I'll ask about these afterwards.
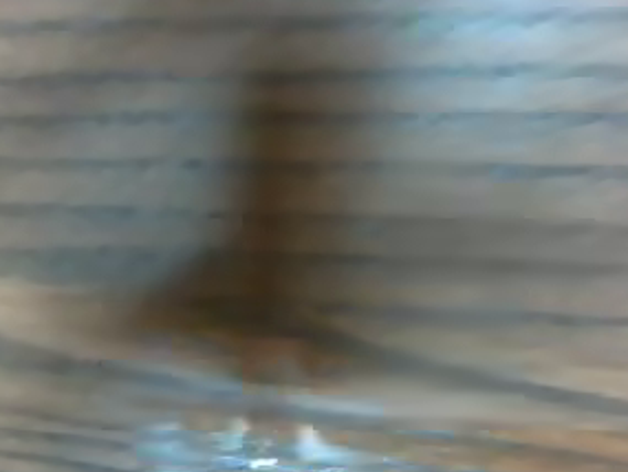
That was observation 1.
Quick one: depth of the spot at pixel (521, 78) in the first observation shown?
approx. 10.7 centimeters
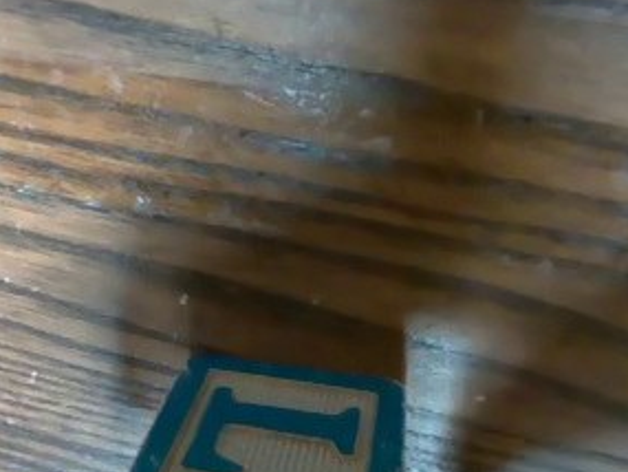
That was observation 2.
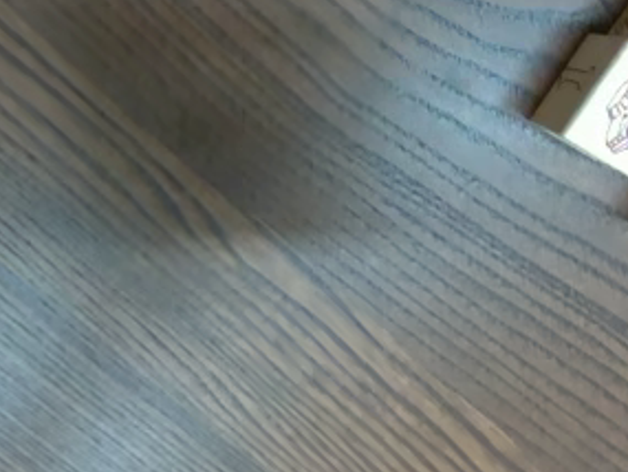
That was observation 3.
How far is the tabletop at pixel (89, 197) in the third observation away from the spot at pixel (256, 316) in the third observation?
approx. 7.1 centimeters
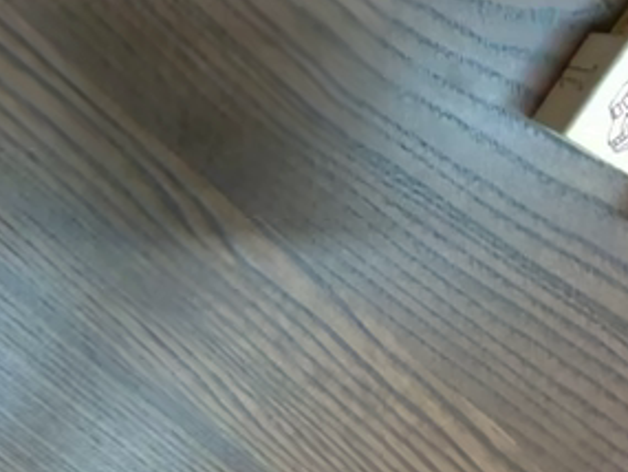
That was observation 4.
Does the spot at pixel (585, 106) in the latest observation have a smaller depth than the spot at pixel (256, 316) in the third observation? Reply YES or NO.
YES
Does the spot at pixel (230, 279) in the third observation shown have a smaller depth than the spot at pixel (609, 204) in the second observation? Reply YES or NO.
NO
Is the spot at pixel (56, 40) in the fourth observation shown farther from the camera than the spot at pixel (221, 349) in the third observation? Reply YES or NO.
NO
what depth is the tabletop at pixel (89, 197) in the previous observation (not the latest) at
approx. 23.7 centimeters
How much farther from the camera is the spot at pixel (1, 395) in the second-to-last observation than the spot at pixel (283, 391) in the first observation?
14.3 centimeters
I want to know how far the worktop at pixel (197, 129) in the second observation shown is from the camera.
approx. 8.7 centimeters
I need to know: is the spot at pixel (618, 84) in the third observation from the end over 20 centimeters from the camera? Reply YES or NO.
NO
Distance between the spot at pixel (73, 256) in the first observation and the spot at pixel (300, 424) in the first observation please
approx. 4.5 centimeters
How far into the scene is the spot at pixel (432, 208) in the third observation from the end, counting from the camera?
approx. 8.7 centimeters
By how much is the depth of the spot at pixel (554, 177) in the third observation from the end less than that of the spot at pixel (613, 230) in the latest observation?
16.8 centimeters
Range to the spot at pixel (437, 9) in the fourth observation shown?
approx. 22.7 centimeters
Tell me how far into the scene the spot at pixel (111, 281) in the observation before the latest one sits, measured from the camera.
approx. 24.7 centimeters
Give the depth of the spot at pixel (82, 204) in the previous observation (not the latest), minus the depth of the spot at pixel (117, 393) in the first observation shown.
12.4 centimeters
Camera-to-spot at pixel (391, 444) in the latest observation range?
approx. 27.2 centimeters
